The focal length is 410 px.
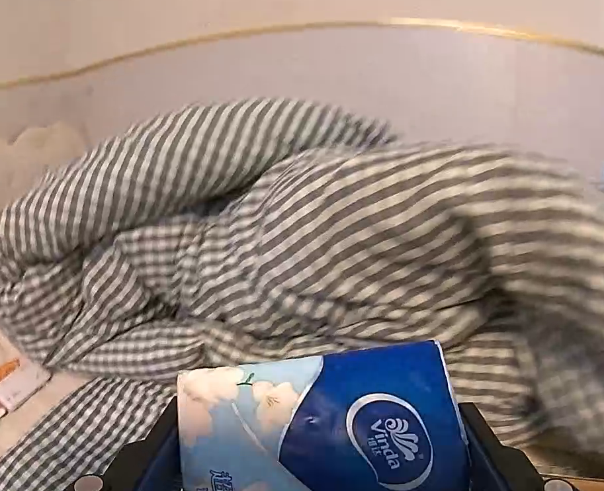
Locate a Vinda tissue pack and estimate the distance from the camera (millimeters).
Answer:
(325, 455), 84 millimeters

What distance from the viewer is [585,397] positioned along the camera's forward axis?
0.281m

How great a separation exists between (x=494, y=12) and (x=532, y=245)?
102.1cm

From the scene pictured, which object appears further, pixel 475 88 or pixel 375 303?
pixel 475 88

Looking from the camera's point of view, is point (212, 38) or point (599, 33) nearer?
point (599, 33)

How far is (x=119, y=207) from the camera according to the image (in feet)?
1.603

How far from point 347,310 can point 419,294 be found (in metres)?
0.082

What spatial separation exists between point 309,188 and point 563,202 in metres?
0.246

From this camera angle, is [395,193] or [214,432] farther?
[395,193]

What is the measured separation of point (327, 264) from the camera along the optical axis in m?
0.416

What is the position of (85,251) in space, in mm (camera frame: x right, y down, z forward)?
(-326, 1, 556)

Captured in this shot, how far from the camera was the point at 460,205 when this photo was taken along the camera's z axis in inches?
12.56

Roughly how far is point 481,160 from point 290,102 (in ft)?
1.022

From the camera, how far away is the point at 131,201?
0.491 meters

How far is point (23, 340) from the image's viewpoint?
0.515 metres

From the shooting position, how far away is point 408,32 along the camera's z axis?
1070 mm

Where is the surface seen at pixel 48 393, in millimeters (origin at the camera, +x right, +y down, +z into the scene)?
(-424, 228, 549)

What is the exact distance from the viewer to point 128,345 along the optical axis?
1.821 feet
